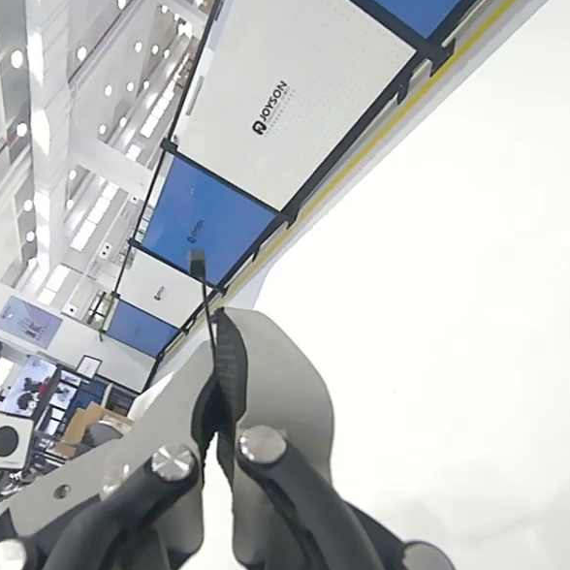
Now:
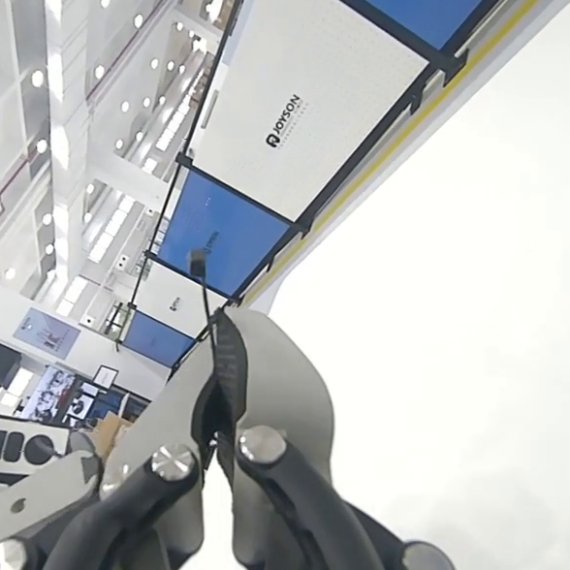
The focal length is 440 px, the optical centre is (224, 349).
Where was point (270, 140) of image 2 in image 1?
[257, 127]
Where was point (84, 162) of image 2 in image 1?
[66, 147]
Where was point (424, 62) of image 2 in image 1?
[411, 51]
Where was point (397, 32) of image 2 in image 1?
[385, 19]
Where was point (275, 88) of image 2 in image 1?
[262, 74]
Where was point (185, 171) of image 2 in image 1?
[170, 157]
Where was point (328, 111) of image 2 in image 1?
[315, 99]
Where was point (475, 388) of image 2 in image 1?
[479, 376]
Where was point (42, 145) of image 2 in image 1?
[22, 129]
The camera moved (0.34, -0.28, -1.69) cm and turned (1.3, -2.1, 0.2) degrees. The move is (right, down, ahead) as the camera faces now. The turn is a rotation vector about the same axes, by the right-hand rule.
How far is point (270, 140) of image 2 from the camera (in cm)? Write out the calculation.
In image 1: (257, 127)
Lens distortion: small
Without the rotation = (257, 127) rotated by (-1.3, 2.1, -0.2) degrees = (272, 139)
Disparity in x = 272 - 270 = 2 px, too small to triangulate
Estimated depth ≈ 278.3 cm
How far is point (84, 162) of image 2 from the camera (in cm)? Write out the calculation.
In image 1: (66, 147)
Lens distortion: small
Without the rotation = (66, 147) rotated by (-1.3, 2.1, -0.2) degrees = (85, 162)
Disparity in x = 85 - 84 = 1 px, too small to triangulate
Estimated depth ≈ 717.4 cm
